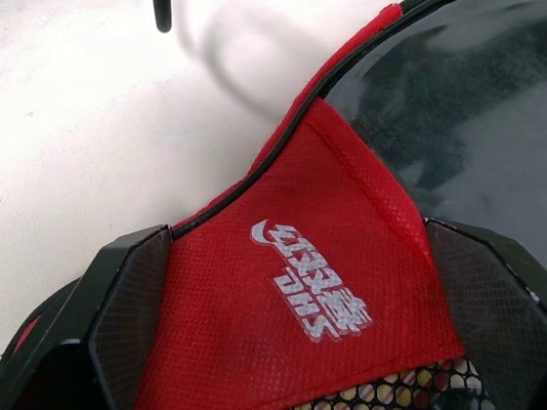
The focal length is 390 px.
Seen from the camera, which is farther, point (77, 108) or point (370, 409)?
point (77, 108)

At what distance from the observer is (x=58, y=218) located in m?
0.125

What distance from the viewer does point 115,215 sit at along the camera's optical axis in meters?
0.128

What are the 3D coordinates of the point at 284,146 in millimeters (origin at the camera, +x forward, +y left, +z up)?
(121, -3, 18)

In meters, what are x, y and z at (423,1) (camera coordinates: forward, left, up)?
(0.130, -0.050, 0.068)

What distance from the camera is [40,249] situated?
0.119 m

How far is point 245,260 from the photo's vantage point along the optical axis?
0.095 metres

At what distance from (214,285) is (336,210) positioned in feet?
0.125

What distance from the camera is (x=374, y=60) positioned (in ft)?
0.418

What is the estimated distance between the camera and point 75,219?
0.412 feet

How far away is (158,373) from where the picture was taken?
79 millimetres

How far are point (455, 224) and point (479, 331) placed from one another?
0.024m

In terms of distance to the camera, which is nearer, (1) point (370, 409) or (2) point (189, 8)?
(1) point (370, 409)

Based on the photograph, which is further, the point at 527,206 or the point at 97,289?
the point at 527,206

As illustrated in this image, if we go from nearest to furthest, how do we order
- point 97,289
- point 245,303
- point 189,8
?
point 97,289 → point 245,303 → point 189,8

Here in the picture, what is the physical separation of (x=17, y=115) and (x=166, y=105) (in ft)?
0.195

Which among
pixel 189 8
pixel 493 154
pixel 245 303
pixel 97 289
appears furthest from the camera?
pixel 189 8

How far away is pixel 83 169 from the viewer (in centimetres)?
13.5

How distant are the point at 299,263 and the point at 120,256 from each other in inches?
1.63

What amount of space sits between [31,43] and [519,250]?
0.196m

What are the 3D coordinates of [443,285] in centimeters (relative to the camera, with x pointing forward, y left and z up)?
(9.2, -4.0, -1.9)

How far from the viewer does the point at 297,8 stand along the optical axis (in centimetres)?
17.8

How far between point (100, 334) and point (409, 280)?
0.227ft
